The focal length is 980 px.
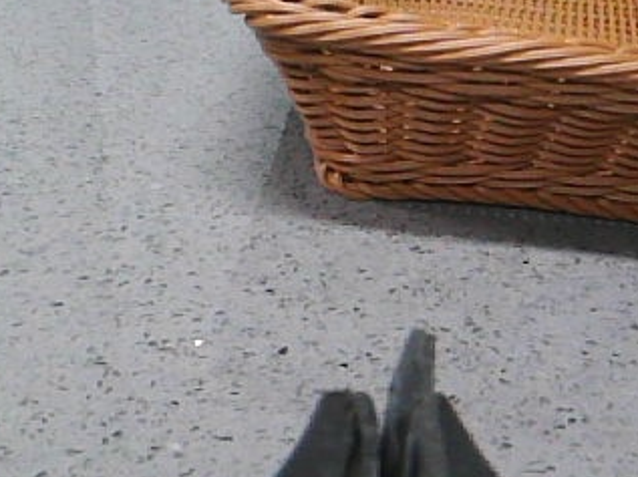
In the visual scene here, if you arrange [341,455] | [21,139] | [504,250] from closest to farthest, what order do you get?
[341,455]
[504,250]
[21,139]

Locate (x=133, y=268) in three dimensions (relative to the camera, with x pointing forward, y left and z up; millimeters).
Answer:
(275, 50, -8)

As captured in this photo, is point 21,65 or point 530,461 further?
point 21,65

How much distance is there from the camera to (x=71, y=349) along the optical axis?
0.790 feet

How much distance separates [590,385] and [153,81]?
0.227m

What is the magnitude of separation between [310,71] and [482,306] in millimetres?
82

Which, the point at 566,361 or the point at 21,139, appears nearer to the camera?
the point at 566,361

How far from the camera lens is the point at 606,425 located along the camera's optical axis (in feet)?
0.743

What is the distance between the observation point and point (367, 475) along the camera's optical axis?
100 millimetres

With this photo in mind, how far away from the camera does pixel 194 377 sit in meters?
0.234

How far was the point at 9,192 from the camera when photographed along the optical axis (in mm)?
308

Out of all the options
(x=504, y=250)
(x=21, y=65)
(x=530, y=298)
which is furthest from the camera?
(x=21, y=65)

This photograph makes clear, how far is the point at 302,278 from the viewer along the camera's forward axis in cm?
27.4

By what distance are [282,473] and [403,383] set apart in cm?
2.7

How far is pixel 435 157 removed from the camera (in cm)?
29.9

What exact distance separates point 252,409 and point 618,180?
0.141 metres

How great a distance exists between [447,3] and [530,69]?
0.250m

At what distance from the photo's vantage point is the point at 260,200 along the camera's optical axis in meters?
0.314

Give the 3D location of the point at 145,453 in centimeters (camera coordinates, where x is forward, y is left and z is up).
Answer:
(21.1, 3.6, -4.5)

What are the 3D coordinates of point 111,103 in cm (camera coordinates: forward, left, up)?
(37.4, 7.7, 5.0)

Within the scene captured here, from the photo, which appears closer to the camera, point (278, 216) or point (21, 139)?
point (278, 216)

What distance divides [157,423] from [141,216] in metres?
0.094

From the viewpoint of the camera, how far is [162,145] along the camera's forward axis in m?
0.344
